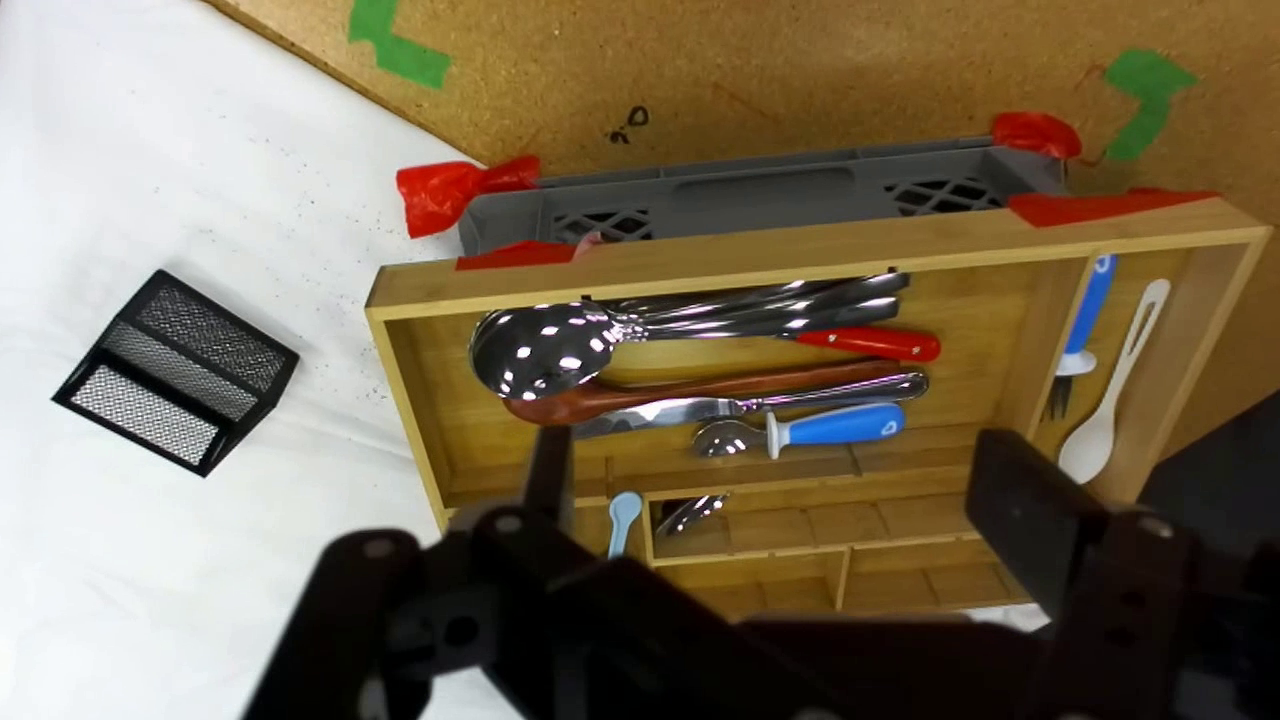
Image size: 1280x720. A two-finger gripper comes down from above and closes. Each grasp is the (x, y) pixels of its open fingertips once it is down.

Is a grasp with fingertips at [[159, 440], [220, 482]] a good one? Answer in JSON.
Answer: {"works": false, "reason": "misses"}

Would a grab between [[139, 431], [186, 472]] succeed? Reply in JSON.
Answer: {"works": false, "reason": "misses"}

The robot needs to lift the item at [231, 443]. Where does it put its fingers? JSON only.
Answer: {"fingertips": [[215, 406], [277, 424]]}

